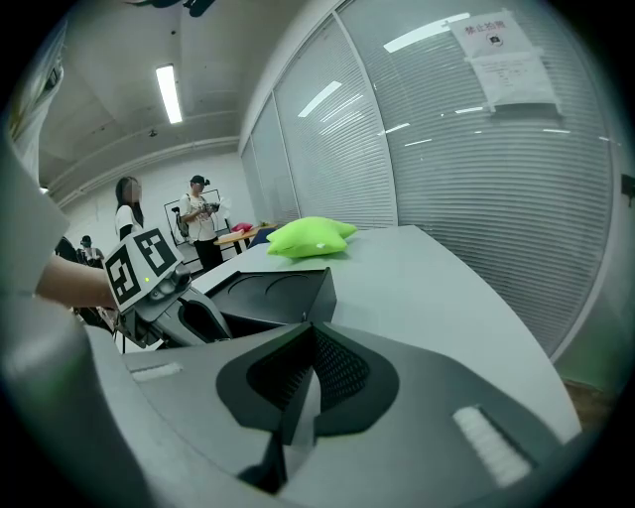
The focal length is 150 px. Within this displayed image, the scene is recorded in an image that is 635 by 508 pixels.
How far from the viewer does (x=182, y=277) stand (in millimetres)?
156

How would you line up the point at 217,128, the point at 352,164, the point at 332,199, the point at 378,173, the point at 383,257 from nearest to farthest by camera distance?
the point at 383,257 < the point at 378,173 < the point at 352,164 < the point at 332,199 < the point at 217,128

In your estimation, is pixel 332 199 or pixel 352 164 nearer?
pixel 352 164

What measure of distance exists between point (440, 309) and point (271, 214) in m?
2.40

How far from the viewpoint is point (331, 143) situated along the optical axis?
921mm

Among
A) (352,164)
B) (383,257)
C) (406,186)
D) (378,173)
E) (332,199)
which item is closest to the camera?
(383,257)

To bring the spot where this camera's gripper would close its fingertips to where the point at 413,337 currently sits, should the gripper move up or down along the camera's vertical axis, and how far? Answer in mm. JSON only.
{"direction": "down", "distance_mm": 67}

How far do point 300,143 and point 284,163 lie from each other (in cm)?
37.9

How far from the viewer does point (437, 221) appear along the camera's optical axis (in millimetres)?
604

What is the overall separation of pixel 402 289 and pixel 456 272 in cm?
14.8

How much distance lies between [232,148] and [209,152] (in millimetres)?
509

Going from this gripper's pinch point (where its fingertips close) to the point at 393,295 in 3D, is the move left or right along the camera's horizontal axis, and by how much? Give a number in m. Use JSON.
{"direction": "right", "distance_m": 0.155}

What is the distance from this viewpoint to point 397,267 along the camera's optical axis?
0.36 m

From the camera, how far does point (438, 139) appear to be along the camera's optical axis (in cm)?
45.2

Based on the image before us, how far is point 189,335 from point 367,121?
1.07m

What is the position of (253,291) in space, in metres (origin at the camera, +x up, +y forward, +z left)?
(-0.073, 0.264, 0.119)

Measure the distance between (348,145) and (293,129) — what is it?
724mm

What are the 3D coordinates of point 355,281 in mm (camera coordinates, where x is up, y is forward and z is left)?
(-70, 347, -91)

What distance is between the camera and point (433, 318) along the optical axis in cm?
18.7

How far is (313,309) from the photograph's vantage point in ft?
0.59

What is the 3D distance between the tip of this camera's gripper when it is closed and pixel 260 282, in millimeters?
219

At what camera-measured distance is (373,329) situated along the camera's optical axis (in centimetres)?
20.6

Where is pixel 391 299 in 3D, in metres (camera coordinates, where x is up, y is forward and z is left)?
(-0.089, 0.260, -0.139)

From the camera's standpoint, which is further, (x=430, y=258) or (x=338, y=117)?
(x=338, y=117)

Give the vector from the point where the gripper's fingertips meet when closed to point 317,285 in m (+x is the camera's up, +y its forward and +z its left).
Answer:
(-0.001, 0.131, -0.008)

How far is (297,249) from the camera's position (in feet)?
1.69

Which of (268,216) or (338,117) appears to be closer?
(338,117)
